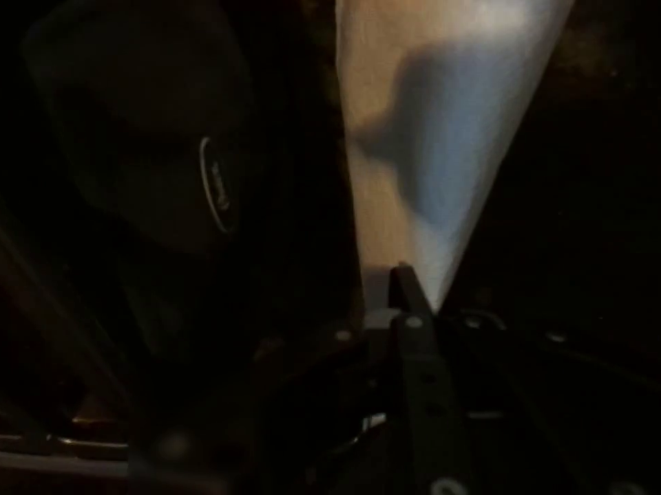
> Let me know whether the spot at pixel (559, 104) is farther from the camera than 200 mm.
Yep.
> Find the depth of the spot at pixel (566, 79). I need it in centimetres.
26.5 cm.
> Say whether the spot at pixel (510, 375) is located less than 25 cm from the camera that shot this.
Yep.
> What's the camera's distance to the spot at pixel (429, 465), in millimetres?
75 mm.
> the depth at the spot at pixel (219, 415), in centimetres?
8.9 cm.
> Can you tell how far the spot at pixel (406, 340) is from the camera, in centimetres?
11.2 cm.
